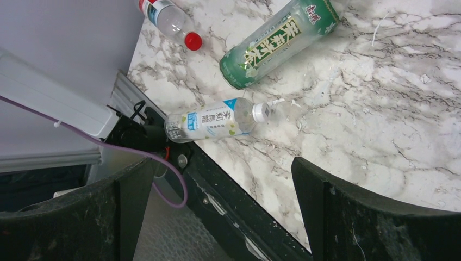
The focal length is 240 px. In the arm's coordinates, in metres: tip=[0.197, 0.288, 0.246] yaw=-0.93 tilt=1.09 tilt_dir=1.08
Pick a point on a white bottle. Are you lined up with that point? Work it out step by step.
White bottle: at (228, 118)
Going straight down, the gripper lands at: (330, 150)
Offset right in the picture ≈ -0.133 m
Offset up in the picture ≈ 0.051 m
Picture right, in the arm's axes = (cos(yaw), sin(yaw)) = (cos(-0.93), sin(-0.93)) = (0.598, -0.802)
Picture up, in the arm's axes = (-sin(yaw), cos(yaw)) = (0.802, 0.598)
Move = offset right × picture right + offset up × picture up = -0.133 × (0.598, -0.802) + 0.051 × (0.802, 0.598) = (-0.039, 0.137) m
New position = tip + move = (0.197, 0.288) + (-0.039, 0.137) = (0.158, 0.425) m
Length of the move = √((-0.039)² + 0.137²) = 0.142 m
Lined up (within 0.02 m)? 0.142 ≥ 0.02, so no
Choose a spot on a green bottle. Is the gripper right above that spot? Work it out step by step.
Green bottle: at (307, 18)
Going straight down, the gripper lands at: (330, 150)
Offset right in the picture ≈ -0.002 m
Offset up in the picture ≈ 0.164 m
Picture right, in the arm's axes = (cos(yaw), sin(yaw)) = (cos(-0.93), sin(-0.93)) = (0.598, -0.802)
Picture up, in the arm's axes = (-sin(yaw), cos(yaw)) = (0.802, 0.598)
Move = offset right × picture right + offset up × picture up = -0.002 × (0.598, -0.802) + 0.164 × (0.802, 0.598) = (0.130, 0.100) m
New position = tip + move = (0.197, 0.288) + (0.130, 0.100) = (0.327, 0.388) m
Length of the move = √(0.130² + 0.100²) = 0.164 m
Lined up (within 0.02 m)? 0.164 ≥ 0.02, so no
